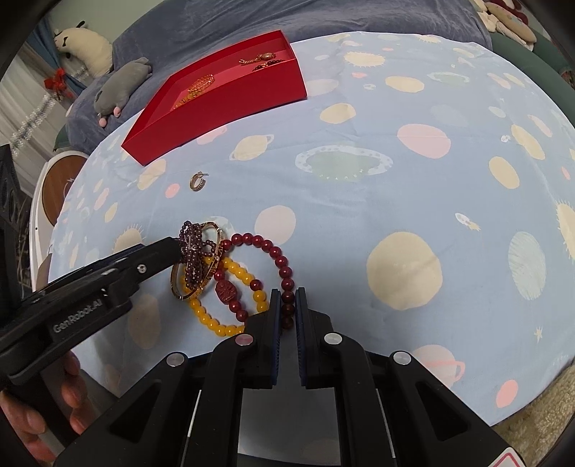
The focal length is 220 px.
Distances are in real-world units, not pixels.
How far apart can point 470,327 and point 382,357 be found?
0.07 m

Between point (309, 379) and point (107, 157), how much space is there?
564 millimetres

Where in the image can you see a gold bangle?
(215, 233)

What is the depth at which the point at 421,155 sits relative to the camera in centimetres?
13.8

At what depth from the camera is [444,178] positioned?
0.13 m

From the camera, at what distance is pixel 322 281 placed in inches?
4.94

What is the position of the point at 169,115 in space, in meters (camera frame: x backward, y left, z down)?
(-0.192, 0.133, -0.140)

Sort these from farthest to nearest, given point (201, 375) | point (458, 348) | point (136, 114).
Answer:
1. point (136, 114)
2. point (458, 348)
3. point (201, 375)

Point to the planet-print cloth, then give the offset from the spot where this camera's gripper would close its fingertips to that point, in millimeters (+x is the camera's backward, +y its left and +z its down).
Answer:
(359, 201), offset (-9, -45, -63)

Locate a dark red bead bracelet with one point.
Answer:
(273, 251)

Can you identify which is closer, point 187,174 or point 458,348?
point 458,348

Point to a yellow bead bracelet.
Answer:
(215, 325)

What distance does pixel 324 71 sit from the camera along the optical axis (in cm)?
22.6

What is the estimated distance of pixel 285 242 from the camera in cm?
14.2

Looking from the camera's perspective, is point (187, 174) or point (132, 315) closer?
point (132, 315)

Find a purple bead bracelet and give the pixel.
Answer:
(192, 251)

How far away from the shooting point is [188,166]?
0.692ft

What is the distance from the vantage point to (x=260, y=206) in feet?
0.52

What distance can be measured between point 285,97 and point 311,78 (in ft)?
0.22

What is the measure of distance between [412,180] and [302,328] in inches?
4.78

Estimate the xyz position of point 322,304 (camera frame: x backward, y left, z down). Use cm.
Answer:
(-12.0, -1.9, 3.5)

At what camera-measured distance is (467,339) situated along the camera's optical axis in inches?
3.35
